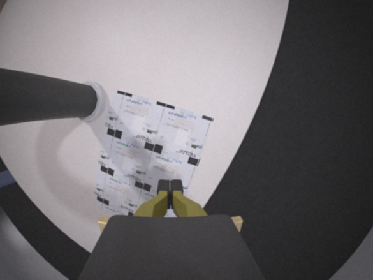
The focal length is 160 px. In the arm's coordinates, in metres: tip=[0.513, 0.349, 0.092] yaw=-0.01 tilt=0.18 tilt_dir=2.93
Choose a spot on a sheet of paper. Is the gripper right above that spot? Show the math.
Sheet of paper: at (146, 151)
Where the gripper would land: (184, 151)
Offset right in the image: about -0.076 m
Offset up in the image: about -0.003 m
Image right, in the arm's axes = (cos(yaw), sin(yaw)) = (cos(-0.01), sin(-0.01)) = (1.000, -0.010)
Image up, in the arm's axes = (-sin(yaw), cos(yaw)) = (0.010, 1.000)
Move = offset right * image right + offset up * image up = -0.076 * (1.000, -0.010) + (-0.003) * (0.010, 1.000) = (-0.076, -0.002) m
New position = tip + move = (0.513, 0.349) + (-0.076, -0.002) = (0.437, 0.347) m
Distance to move = sqrt((-0.076)^2 + (-0.002)^2) = 0.076 m
Lined up (within 0.02 m)? 0.076 >= 0.02, so no
